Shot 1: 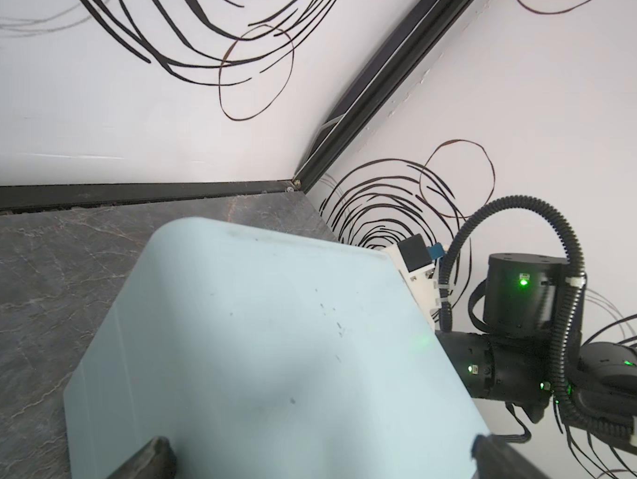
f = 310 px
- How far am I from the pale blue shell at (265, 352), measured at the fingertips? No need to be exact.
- 3 cm.
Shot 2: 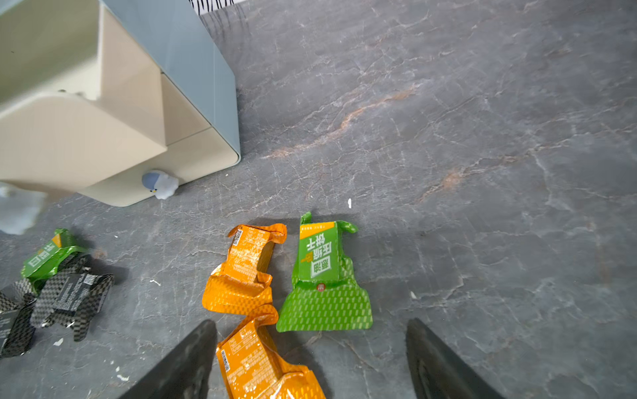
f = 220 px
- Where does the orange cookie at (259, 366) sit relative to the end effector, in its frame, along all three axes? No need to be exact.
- Left: 4 cm, then down: 8 cm, then forward: 3 cm.
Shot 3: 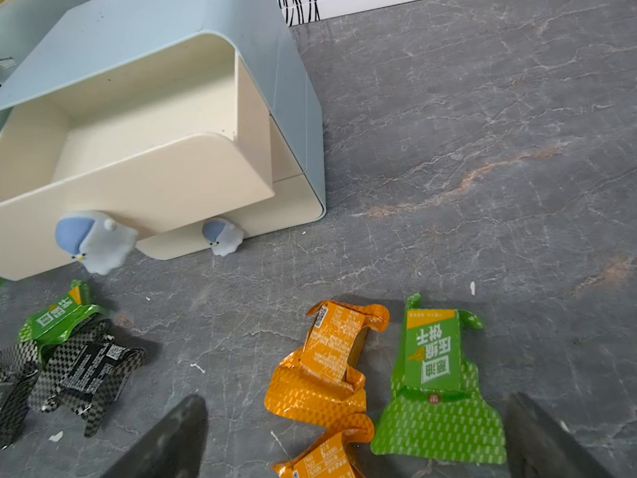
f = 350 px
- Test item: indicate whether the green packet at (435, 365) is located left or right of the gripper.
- Right.
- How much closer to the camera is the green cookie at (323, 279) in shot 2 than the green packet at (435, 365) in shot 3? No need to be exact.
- 3 cm.
